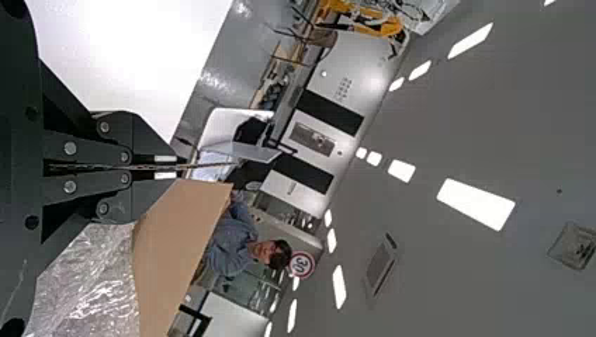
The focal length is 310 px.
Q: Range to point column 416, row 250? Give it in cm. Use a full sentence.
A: The range from the camera to point column 416, row 250 is 351 cm.
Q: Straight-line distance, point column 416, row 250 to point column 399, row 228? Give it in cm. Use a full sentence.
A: A straight line from point column 416, row 250 to point column 399, row 228 would be 72 cm long.
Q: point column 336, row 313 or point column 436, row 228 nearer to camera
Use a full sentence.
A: Of point column 336, row 313 and point column 436, row 228, the shallower in depth is point column 436, row 228.
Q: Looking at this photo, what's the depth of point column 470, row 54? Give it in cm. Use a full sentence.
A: The camera sees point column 470, row 54 at a depth of 461 cm.
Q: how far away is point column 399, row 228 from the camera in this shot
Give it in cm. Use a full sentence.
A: The distance between the camera and point column 399, row 228 comes out to 421 cm.
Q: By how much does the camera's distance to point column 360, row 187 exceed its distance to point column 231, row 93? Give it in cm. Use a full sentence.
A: The depth of point column 360, row 187 exceeds that of point column 231, row 93 by 362 cm.
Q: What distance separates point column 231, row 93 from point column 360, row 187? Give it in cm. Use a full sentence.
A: A straight line from point column 231, row 93 to point column 360, row 187 would be 451 cm long.
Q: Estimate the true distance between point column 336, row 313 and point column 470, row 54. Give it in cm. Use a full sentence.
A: The direct distance between point column 336, row 313 and point column 470, row 54 works out to 464 cm.
